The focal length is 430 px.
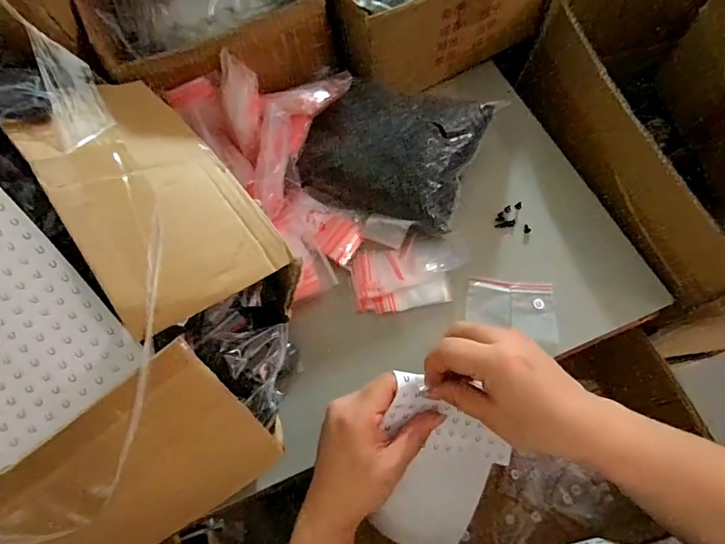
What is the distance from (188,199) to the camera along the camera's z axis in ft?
1.059

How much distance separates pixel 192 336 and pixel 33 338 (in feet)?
0.328

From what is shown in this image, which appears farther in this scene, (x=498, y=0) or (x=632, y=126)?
(x=498, y=0)

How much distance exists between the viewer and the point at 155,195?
31.4cm

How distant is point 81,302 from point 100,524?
149 mm

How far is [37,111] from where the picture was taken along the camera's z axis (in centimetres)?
30.2

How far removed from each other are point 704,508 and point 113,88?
55.3 centimetres

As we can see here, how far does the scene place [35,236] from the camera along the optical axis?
0.971ft

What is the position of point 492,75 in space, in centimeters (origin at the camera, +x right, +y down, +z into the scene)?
(16.0, -24.1, 52.1)

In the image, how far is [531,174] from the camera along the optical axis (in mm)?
462

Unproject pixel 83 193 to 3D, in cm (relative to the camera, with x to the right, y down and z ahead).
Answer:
(-18.5, -5.2, 28.9)

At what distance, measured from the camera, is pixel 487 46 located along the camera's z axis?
0.497 m

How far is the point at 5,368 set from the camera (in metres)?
0.291

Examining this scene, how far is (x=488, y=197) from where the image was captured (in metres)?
0.456

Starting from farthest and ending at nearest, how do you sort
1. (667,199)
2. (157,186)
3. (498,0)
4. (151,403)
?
(498,0), (667,199), (157,186), (151,403)

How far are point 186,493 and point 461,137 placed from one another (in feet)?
1.253

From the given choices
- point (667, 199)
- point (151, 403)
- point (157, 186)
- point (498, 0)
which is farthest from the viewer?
point (498, 0)

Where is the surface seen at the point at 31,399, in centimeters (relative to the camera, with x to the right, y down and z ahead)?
(-22.0, 8.5, 29.0)

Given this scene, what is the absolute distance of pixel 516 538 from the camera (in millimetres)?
470

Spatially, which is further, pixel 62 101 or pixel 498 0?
pixel 498 0

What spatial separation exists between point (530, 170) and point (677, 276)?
176mm

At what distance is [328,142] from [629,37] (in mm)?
532

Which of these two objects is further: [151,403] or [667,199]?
[667,199]
